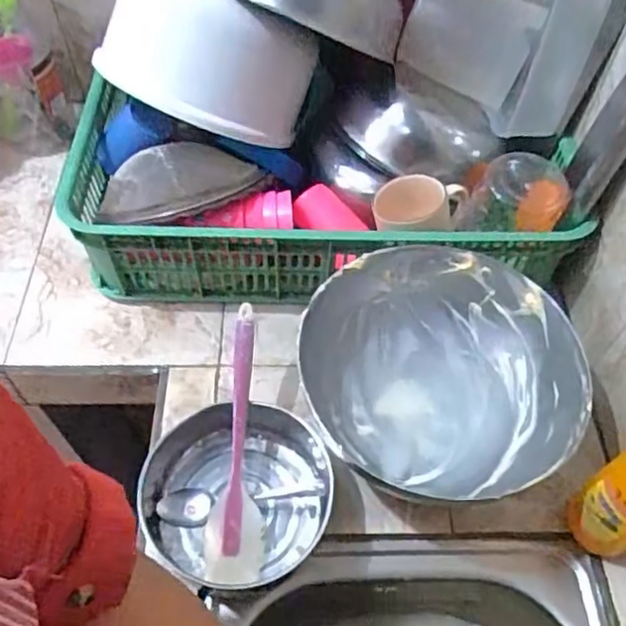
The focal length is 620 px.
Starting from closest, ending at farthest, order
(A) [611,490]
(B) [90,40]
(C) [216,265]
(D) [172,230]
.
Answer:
(A) [611,490] → (D) [172,230] → (C) [216,265] → (B) [90,40]

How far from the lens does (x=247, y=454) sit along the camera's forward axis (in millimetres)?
667

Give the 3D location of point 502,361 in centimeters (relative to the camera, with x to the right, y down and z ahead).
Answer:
(21.0, 5.4, 68.4)

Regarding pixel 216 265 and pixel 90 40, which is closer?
pixel 216 265

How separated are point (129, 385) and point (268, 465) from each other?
0.210 m

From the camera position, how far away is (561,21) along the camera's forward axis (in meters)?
0.738

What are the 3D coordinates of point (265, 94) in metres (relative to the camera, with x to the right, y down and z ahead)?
(-0.063, -0.289, 0.817)

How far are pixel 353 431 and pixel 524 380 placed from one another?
0.636 ft

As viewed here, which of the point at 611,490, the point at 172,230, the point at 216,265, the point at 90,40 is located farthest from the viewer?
the point at 90,40

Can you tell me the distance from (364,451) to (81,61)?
710 millimetres

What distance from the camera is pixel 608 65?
2.219ft

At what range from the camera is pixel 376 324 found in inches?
27.83

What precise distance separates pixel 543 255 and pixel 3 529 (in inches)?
23.87

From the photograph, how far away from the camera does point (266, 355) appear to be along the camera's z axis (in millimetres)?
741

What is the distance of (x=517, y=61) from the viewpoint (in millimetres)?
781

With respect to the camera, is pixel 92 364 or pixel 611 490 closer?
pixel 611 490

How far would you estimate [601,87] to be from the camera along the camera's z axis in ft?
2.255

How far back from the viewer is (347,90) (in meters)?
0.767

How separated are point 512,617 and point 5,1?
0.966m

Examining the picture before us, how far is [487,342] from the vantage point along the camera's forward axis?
27.55 inches

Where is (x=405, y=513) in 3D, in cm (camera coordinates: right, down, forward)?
(9.7, 21.0, 64.5)

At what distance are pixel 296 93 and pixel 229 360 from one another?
35.5 cm

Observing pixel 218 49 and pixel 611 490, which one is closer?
pixel 611 490
